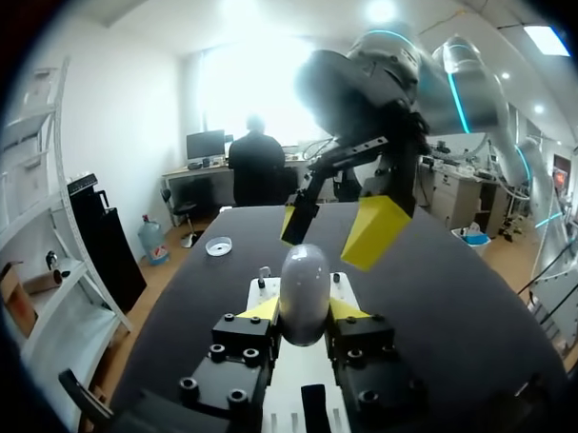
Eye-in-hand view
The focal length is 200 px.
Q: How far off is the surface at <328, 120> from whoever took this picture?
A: about 0.151 m
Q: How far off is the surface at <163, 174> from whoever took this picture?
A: about 2.138 m
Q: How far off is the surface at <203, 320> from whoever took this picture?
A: about 0.246 m
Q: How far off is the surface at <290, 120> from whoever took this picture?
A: about 2.538 m
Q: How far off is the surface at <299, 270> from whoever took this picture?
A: about 0.077 m
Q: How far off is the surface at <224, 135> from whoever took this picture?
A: about 2.345 m
